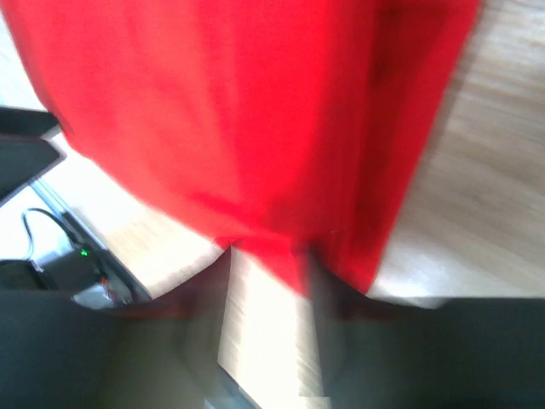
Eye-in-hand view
Q: Is the gripper lined up with the red cloth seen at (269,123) to within 3.5 cm?
a. Yes b. No
A: b
Q: What depth would a depth sensor at the camera report for the red cloth?
a. 12.1 cm b. 21.5 cm
A: a
